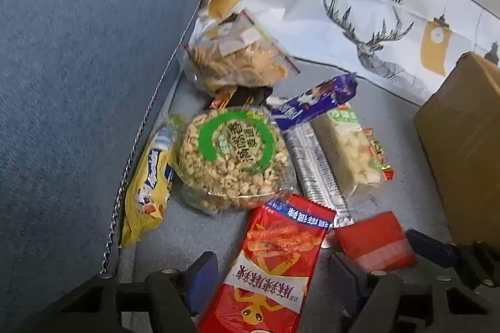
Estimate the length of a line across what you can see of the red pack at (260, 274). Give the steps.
Physical size ~ 5.4 cm
Endpoints: (233, 263), (306, 293)
Size in pixels = sqrt((306 - 233)**2 + (293 - 263)**2) = 79 px
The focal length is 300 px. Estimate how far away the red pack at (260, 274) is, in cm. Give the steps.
Depth = focal length * physical size / size in pixels = 300 * 5.4 / 79 = 20.5 cm
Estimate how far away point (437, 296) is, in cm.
7.9
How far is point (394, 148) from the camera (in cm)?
32.6
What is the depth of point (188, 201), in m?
0.21
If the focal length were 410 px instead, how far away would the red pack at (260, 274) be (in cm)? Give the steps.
Depth = focal length * physical size / size in pixels = 410 * 5.4 / 79 = 28.0 cm
